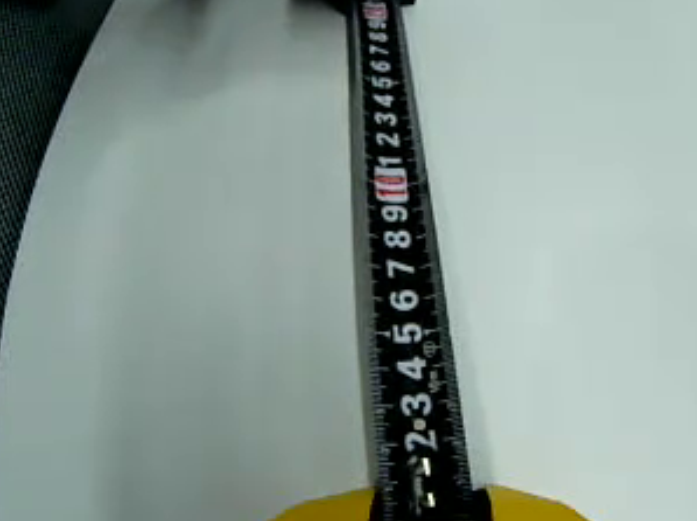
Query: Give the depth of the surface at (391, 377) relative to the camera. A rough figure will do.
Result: Approximately 0.12 m.
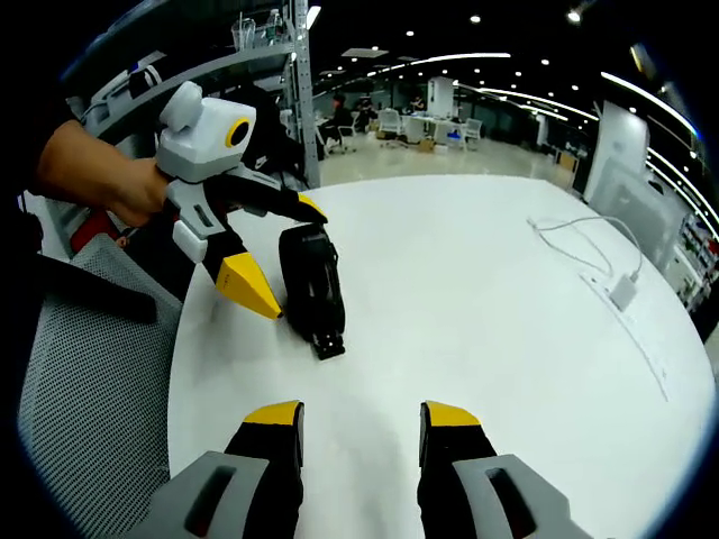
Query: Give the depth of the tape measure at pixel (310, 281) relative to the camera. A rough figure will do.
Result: Approximately 0.19 m.
